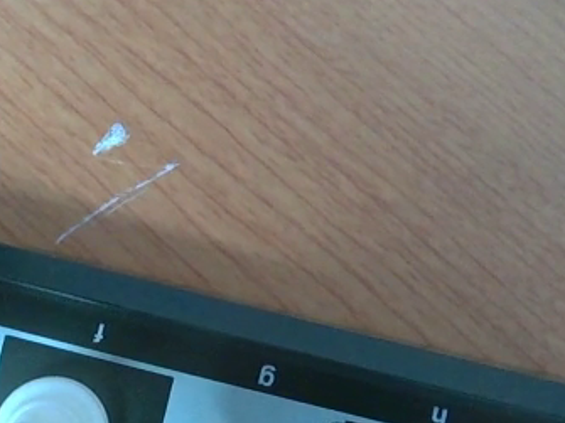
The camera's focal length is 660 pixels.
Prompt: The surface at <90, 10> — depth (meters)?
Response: 0.137

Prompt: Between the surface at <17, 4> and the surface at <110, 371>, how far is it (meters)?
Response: 0.080

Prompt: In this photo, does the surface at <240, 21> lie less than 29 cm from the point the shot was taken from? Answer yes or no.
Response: Yes.

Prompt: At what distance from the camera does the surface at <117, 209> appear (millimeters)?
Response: 135

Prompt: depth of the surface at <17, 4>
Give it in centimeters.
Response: 13.6

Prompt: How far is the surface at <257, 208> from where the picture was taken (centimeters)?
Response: 13.6

